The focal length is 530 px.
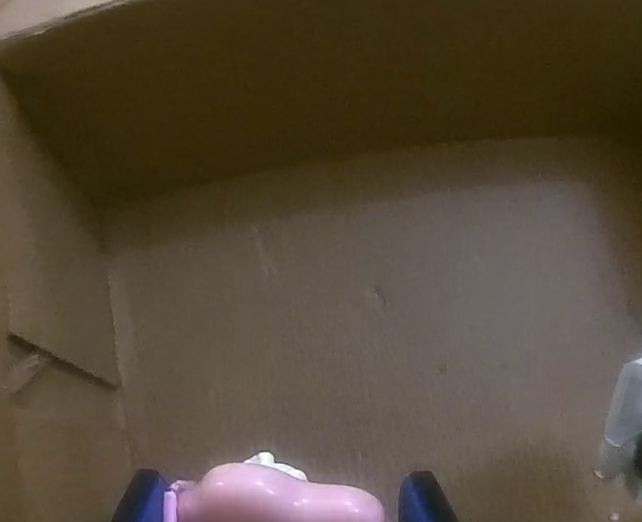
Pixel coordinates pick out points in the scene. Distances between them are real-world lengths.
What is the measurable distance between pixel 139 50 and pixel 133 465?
0.472 ft

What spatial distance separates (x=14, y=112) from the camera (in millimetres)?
138

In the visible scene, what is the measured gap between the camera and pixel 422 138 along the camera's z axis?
0.224 m

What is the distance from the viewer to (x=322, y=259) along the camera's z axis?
0.210m

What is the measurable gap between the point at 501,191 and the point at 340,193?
71mm

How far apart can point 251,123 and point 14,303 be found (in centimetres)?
10.6

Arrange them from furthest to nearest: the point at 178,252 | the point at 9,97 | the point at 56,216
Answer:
the point at 178,252, the point at 56,216, the point at 9,97

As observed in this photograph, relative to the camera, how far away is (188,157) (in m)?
0.199

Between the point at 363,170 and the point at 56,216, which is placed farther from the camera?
the point at 363,170

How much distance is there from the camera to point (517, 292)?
0.673ft

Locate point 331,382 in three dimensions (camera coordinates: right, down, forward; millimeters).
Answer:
(4, 44, 190)

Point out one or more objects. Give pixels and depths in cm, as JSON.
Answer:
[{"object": "open cardboard box", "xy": [419, 16], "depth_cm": 15.6}]

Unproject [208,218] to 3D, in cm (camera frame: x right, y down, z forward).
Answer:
(-4.6, -1.8, 21.7)

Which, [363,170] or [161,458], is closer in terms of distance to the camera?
[161,458]

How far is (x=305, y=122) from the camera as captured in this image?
19.7cm

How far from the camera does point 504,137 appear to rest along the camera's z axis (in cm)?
23.2

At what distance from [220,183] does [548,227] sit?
0.142m

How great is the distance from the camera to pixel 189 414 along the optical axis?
185mm
